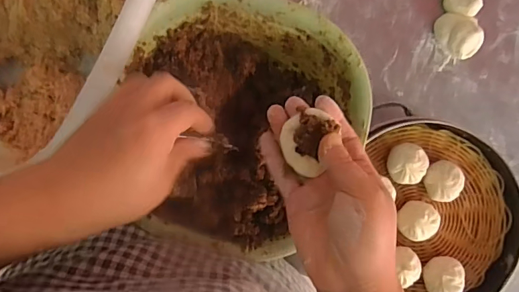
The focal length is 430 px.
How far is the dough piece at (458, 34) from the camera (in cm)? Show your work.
Edge pixels: (433, 36), (484, 36)
Actual span ≈ 5.7 cm
Apparent span = 484 - 433 = 51 px
Distance from the camera = focal length · actual span / apparent span = 430 · 5.7 / 51 = 48.1 cm
